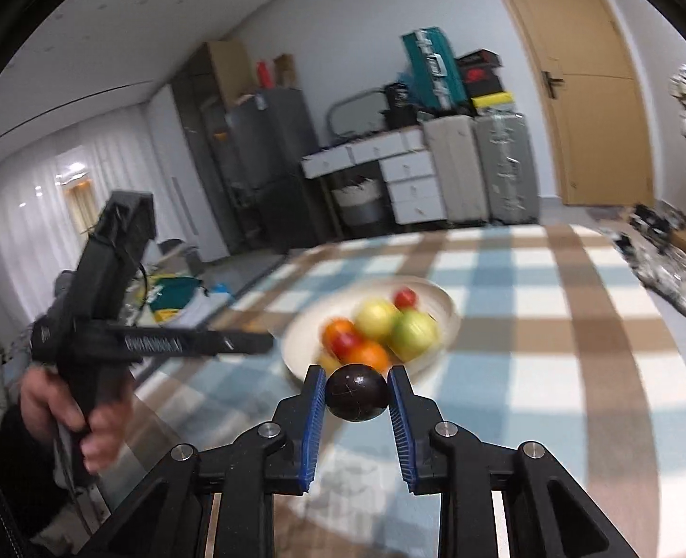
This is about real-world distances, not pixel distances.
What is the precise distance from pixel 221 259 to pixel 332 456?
3.831m

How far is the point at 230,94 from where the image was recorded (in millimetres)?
2447

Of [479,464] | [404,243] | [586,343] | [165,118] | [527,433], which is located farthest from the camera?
[165,118]

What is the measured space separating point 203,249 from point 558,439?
13.242 ft

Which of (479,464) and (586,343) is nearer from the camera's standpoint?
(479,464)

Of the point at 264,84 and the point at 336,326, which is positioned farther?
the point at 264,84

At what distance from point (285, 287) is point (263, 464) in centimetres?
54.8

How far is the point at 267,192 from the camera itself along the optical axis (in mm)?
2647

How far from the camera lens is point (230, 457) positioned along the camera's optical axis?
62 mm

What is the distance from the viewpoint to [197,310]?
3.049ft

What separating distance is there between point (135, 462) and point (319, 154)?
7.763 feet

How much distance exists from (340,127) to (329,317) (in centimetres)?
248.3

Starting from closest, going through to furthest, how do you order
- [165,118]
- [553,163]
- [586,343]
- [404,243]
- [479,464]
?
1. [479,464]
2. [586,343]
3. [404,243]
4. [553,163]
5. [165,118]

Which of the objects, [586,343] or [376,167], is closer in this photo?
[586,343]

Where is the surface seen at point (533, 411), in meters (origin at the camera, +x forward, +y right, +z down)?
(0.180, 0.152, 0.103)

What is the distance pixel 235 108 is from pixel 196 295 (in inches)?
87.00

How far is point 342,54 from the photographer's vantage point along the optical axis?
6.927 ft

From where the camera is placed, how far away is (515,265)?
39.5 cm

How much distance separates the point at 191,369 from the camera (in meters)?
0.404

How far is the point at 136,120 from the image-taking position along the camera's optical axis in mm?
2789

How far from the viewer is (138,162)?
2896mm

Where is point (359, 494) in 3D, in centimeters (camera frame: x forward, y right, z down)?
(17.0, 1.1, 15.5)

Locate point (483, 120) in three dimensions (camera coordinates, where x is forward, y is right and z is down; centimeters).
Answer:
(153.2, 87.7, -104.2)
